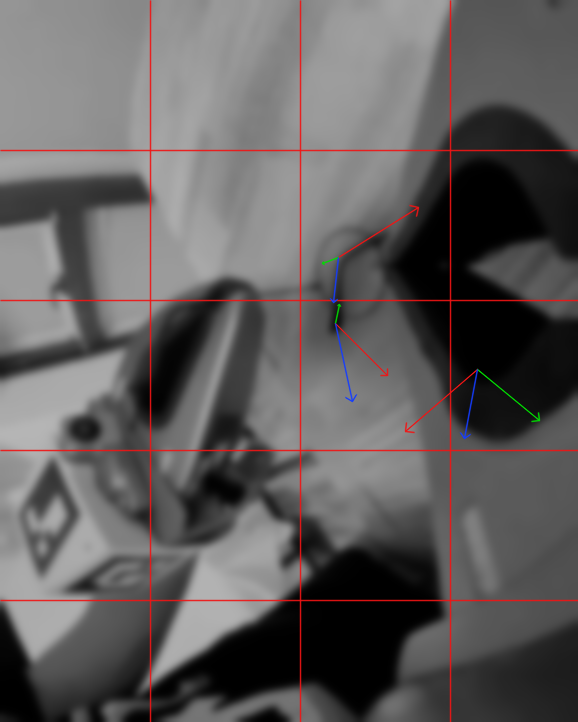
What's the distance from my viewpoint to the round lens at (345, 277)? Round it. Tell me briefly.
The round lens at (345, 277) sits 16 cm from the camera.
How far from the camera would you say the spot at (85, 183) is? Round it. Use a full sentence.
Seen from the camera, the spot at (85, 183) lies at a depth of 58 cm.
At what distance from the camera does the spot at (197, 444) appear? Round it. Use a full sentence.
The camera is separated from the spot at (197, 444) by 13 cm.
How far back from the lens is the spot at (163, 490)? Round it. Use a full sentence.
Along the camera's viewing axis, the spot at (163, 490) is 13 cm out.
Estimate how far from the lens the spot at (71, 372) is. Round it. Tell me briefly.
The scene depth at the spot at (71, 372) is 121 cm.
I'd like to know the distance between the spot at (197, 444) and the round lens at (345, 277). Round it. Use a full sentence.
The spot at (197, 444) and the round lens at (345, 277) sit about 12 cm from each other.
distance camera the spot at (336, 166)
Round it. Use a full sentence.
The distance between the camera and the spot at (336, 166) comes out to 13 cm.
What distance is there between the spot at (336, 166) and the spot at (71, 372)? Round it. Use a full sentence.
The real-world distance between the spot at (336, 166) and the spot at (71, 372) is approximately 159 cm.
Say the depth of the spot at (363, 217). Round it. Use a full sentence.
In camera coordinates, the spot at (363, 217) has a depth of 14 cm.
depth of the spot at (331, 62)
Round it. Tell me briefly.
The spot at (331, 62) is at a depth of 10 cm.
